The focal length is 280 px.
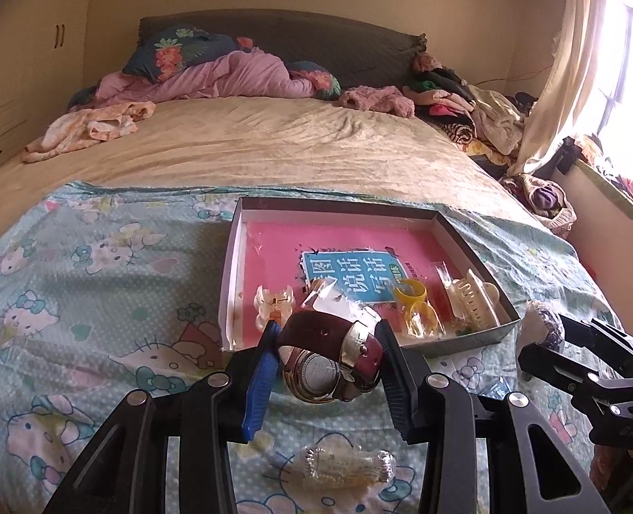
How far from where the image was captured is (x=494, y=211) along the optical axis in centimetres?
57.1

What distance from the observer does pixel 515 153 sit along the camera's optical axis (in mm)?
1384

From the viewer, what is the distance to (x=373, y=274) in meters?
0.318

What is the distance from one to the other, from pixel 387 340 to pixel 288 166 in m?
0.498

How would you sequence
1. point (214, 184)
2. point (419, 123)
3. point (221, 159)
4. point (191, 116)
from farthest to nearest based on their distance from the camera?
point (419, 123), point (191, 116), point (221, 159), point (214, 184)

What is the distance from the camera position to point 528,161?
129.6cm

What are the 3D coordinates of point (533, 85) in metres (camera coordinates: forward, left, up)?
(1.365, -1.684, 1.366)

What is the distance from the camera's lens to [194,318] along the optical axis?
0.239 meters

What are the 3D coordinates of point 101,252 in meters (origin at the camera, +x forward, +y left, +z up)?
(0.271, 0.268, 0.007)

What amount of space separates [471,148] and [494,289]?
5.083ft

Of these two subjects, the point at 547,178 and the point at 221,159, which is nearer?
the point at 221,159

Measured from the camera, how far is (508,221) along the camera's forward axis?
0.496 meters

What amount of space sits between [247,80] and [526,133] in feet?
5.528

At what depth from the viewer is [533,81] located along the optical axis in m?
1.358

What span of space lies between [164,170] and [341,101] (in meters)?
1.100

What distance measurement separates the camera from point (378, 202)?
1.545ft

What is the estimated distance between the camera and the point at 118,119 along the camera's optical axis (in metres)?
0.679

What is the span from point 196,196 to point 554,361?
0.459m

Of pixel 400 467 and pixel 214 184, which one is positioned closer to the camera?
pixel 400 467

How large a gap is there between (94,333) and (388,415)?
0.276 metres

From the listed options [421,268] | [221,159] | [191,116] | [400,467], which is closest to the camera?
[400,467]

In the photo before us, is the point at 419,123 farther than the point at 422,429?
Yes

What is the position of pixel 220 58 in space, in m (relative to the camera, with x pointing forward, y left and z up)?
(1.078, 0.489, 0.990)
